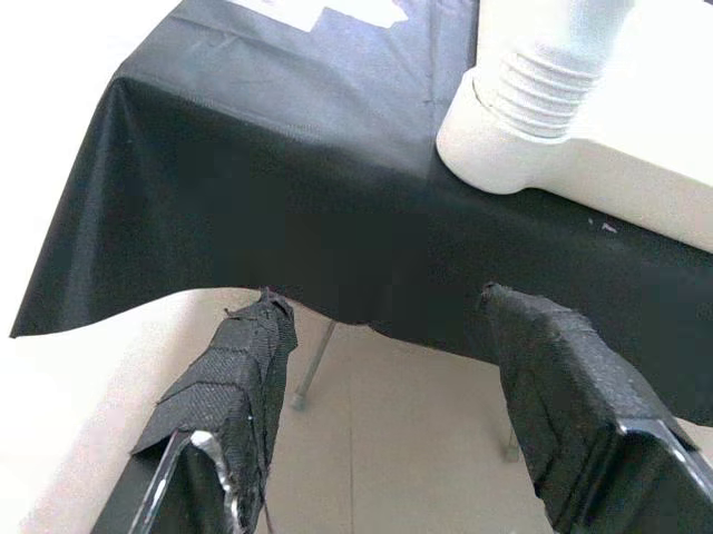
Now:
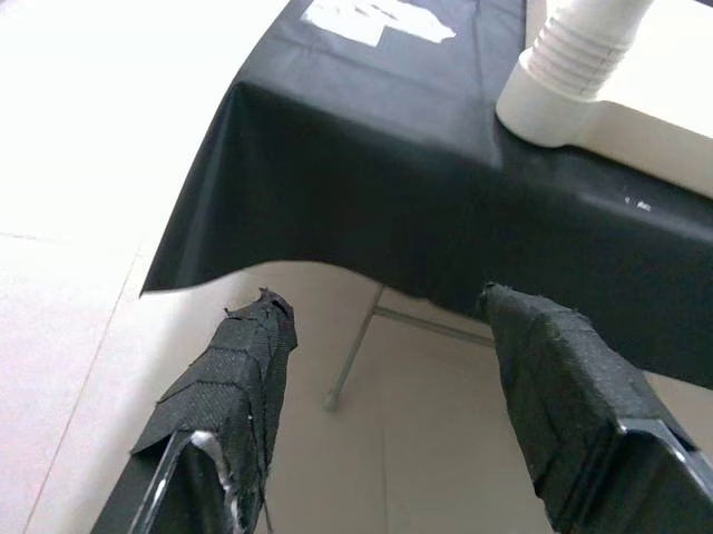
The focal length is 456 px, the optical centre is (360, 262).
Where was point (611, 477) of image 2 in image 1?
on the gripper
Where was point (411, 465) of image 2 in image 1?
[379, 469]
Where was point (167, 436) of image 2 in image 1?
on the gripper
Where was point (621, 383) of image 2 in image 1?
on the gripper
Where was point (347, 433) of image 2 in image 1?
[312, 436]
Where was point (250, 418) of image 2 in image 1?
on the gripper
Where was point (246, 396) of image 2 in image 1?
on the gripper
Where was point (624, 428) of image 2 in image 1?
on the gripper
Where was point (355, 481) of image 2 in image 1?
[320, 486]
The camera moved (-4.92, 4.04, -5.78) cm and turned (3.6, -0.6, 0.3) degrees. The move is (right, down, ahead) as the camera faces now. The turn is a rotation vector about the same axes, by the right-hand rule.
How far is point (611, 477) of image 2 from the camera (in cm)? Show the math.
In image 1: it moves with the camera, so can't triangulate
Estimated depth ≈ 6.3 cm
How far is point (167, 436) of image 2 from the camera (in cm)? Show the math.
In image 1: it moves with the camera, so can't triangulate
Estimated depth ≈ 6.0 cm
